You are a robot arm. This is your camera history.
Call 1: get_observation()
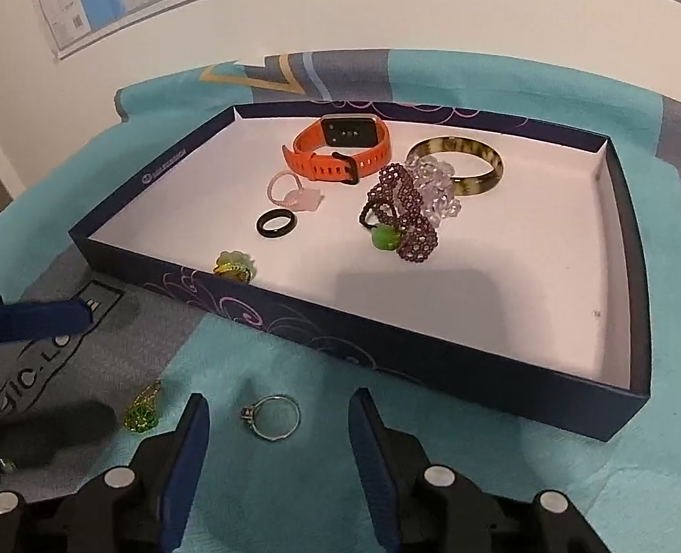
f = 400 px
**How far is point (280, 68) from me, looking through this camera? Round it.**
38 cm

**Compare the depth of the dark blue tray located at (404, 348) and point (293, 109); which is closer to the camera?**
the dark blue tray located at (404, 348)

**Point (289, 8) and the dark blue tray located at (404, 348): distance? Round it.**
38 cm

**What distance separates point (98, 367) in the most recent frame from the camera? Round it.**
17 cm

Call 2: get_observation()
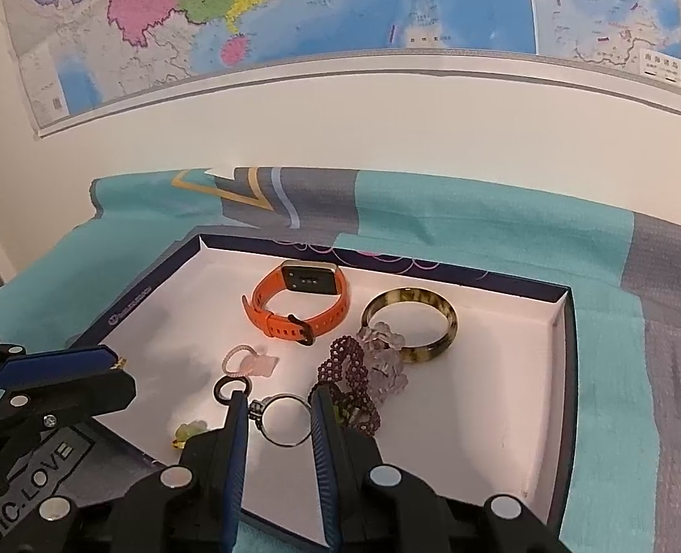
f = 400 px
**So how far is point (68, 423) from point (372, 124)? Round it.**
33 cm

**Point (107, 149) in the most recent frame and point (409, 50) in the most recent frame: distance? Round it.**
46 cm

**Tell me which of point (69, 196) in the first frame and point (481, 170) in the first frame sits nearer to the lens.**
point (481, 170) in the first frame

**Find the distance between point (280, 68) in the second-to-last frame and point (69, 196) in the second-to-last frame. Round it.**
26 cm

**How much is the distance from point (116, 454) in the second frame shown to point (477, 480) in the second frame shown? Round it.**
20 cm

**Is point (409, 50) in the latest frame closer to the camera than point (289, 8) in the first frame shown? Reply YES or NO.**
YES

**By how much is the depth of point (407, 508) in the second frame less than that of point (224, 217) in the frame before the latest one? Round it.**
17 cm

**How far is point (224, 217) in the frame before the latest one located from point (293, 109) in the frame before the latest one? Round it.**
12 cm

